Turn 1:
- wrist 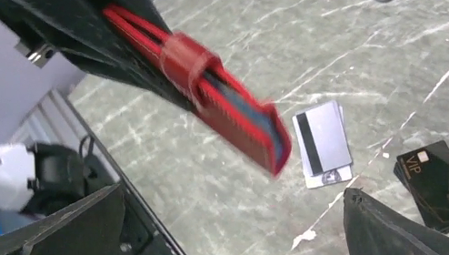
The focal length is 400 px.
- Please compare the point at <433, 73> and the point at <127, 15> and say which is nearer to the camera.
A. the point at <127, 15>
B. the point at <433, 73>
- A
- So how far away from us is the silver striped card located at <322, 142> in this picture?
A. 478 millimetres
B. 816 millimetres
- A
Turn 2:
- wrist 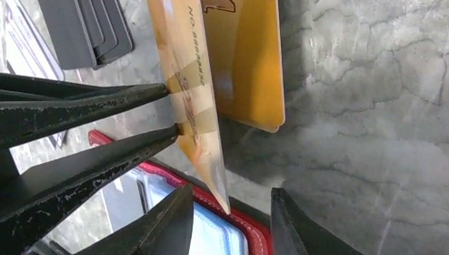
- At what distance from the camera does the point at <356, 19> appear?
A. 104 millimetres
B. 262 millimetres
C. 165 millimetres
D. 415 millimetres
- A
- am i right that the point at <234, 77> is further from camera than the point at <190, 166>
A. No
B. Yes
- A
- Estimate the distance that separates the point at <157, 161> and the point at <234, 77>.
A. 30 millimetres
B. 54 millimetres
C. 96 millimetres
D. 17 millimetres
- C
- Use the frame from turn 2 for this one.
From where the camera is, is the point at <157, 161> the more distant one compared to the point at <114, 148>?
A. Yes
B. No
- A
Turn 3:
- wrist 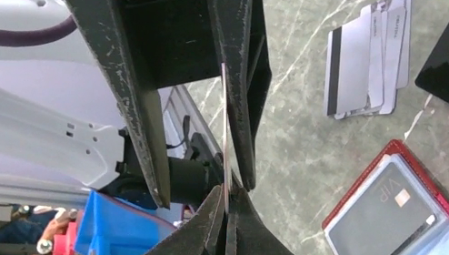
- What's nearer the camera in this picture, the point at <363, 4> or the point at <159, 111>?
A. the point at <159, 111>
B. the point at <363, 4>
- A
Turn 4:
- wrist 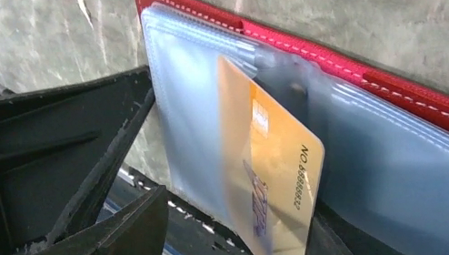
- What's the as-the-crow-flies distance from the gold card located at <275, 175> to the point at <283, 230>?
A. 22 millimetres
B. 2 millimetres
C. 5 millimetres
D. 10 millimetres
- A
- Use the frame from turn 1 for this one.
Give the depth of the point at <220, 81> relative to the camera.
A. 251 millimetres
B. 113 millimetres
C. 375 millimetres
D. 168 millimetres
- D
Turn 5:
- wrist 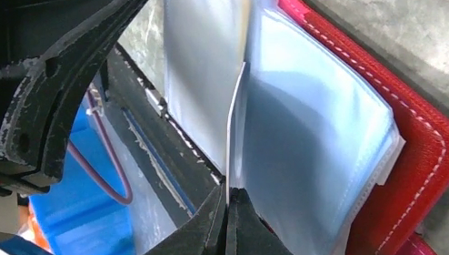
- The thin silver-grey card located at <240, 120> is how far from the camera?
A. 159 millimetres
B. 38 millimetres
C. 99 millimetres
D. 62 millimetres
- A
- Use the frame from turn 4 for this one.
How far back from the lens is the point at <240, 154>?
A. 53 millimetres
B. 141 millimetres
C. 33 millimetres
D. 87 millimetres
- B
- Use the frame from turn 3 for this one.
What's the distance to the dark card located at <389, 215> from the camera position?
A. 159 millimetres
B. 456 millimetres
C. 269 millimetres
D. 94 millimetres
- C
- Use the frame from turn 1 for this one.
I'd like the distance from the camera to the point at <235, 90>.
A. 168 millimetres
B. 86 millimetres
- A
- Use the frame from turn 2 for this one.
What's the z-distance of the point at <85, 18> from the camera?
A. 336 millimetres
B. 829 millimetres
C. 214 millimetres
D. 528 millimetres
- C
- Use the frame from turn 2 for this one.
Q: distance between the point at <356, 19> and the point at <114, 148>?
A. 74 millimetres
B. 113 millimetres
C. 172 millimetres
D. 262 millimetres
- B
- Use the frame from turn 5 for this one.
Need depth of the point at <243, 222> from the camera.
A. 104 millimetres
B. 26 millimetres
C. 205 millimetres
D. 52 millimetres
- A
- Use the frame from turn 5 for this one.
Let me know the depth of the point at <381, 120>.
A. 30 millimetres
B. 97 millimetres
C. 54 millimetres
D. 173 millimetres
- B
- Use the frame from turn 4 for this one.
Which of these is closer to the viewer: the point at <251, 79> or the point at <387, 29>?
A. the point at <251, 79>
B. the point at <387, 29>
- B
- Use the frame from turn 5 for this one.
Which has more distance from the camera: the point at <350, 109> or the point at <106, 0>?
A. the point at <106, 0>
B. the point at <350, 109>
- A
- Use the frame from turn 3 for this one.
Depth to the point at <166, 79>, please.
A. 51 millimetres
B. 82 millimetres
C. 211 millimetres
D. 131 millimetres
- C
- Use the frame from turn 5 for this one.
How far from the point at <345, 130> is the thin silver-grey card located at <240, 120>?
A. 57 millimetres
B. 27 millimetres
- A
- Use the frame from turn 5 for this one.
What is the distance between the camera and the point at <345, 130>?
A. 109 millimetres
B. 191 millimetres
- A
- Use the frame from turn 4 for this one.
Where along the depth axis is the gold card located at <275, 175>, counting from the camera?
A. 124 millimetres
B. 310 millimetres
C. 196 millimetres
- A
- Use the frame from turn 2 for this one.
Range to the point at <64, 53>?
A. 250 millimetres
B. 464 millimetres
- A
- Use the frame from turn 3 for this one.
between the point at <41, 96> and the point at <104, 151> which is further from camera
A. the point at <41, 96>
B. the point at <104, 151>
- A
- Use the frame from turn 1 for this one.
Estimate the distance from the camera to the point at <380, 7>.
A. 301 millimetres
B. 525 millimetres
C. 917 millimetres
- B
